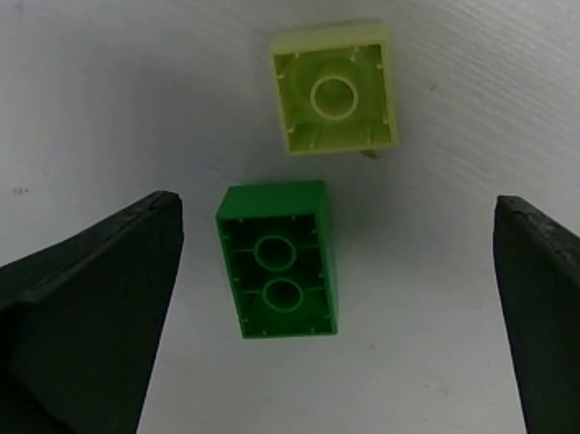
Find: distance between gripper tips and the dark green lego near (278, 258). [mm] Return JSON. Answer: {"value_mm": 61}
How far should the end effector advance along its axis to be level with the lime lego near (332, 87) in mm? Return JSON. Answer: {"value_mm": 43}
